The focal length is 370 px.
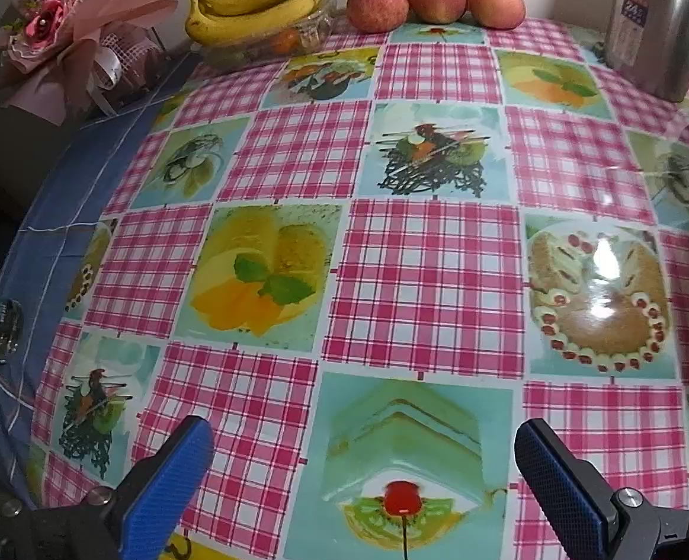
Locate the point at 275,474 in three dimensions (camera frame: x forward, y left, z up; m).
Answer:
(0.185, 0.041, -0.111)

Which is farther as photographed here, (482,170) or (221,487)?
(482,170)

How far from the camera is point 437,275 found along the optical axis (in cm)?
22.7

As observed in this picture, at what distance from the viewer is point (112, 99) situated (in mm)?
457

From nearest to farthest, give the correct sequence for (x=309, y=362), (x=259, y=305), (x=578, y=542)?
1. (x=578, y=542)
2. (x=309, y=362)
3. (x=259, y=305)

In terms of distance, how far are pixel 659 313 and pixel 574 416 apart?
10.1cm

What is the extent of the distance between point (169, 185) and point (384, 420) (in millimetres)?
301

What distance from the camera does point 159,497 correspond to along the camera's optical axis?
2.68 inches

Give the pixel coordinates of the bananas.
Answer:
[260, 3]

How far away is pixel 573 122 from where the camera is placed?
0.27 m

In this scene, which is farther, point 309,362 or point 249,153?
point 249,153

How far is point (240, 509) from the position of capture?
0.17m

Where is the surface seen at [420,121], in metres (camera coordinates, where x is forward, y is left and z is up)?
(0.296, -0.066, 0.142)

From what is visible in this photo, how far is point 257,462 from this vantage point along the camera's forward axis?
0.19 metres

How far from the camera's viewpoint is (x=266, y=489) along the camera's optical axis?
0.18 meters

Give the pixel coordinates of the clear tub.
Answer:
(290,40)

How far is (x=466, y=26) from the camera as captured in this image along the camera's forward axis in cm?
37.4

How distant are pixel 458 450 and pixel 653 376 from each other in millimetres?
140

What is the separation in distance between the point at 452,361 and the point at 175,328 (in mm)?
197
